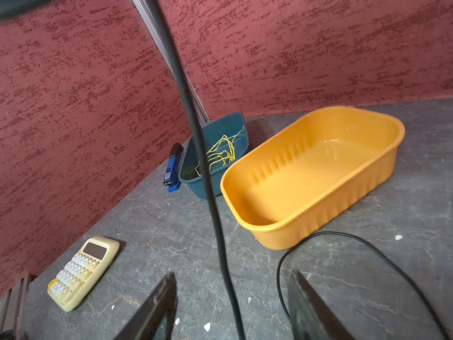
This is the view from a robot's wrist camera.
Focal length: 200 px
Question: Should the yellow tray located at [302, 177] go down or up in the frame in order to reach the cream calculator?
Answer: Down

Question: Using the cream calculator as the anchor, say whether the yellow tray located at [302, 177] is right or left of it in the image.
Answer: Right

